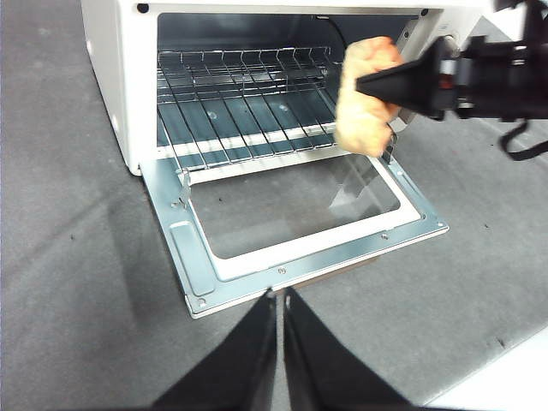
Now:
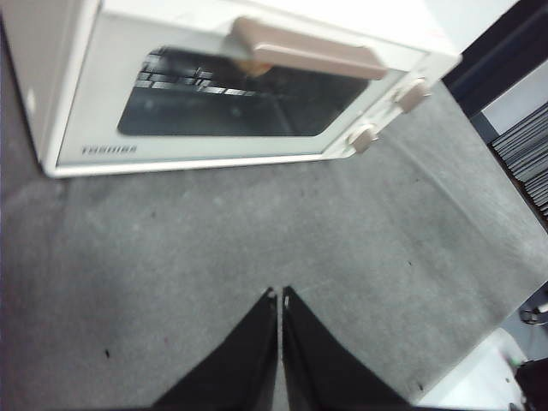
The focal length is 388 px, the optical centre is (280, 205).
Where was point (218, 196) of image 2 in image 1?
[275, 180]
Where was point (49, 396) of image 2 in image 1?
[146, 336]
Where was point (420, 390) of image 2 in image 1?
[501, 346]
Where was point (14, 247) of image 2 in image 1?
[116, 230]
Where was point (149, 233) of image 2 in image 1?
[217, 214]
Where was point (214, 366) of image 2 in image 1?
on the gripper
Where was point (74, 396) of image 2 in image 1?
[165, 336]
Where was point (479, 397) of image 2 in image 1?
out of view
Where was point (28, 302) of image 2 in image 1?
[129, 268]
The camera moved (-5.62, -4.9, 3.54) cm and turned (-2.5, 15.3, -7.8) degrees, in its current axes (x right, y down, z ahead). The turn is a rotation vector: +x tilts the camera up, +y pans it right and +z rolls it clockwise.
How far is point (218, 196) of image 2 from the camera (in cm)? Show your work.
Same point in image 1: (275, 180)
Lens distortion: small
Corrected for the turn = (275, 180) rotated by (2.5, -15.3, 7.8) degrees = (173, 154)
Shift in x = 173 - 218 = -45 px
Pixels from centre = 173 - 280 = -107 px
Depth = (focal length * move right - pixels from centre * move ahead) / shift = (388 * (-5.62) - (-107) * 3.54) / (-45) = (-2180.56 - (-378.78)) / (-45) = -1801.78 / (-45) = 40.0 cm
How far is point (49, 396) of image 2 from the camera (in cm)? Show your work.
Same point in image 1: (146, 336)
Lens distortion: small
Corrected for the turn = (146, 336) rotated by (2.5, -15.3, 7.8) degrees = (-1, 306)
Shift in y = 306 - 396 = -90 px
Pixels from centre = 306 - 205 = 101 px
Depth = (focal length * move down - pixels from centre * move ahead) / shift = (388 * (-4.9) - 101 * 3.54) / (-90) = (-1901.2 - 357.54) / (-90) = -2258.74 / (-90) = 25.1 cm
